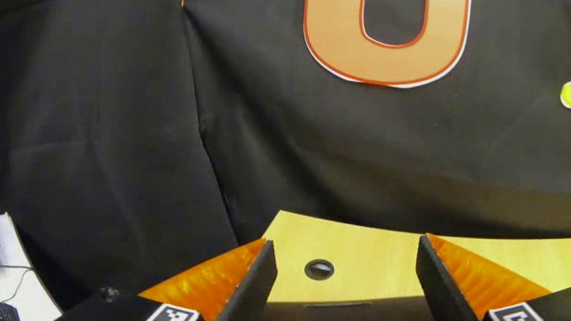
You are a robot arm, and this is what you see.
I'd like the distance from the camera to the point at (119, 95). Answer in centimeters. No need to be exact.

about 55 cm

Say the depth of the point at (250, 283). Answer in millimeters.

about 115 mm

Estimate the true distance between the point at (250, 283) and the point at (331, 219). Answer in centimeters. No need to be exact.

about 57 cm

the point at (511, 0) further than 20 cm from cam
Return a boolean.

true

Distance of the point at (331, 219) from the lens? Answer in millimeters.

about 660 mm

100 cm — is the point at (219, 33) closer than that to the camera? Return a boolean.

true

